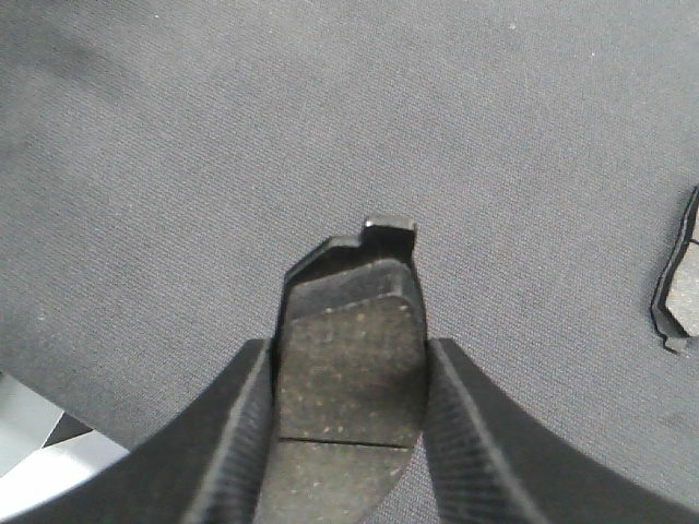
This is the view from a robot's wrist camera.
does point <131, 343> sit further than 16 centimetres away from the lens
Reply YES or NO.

YES

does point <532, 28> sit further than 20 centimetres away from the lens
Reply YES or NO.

YES

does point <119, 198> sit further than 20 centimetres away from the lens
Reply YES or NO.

YES

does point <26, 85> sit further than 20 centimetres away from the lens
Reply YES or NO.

YES

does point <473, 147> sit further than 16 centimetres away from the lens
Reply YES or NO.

YES

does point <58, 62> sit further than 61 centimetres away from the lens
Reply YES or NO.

NO

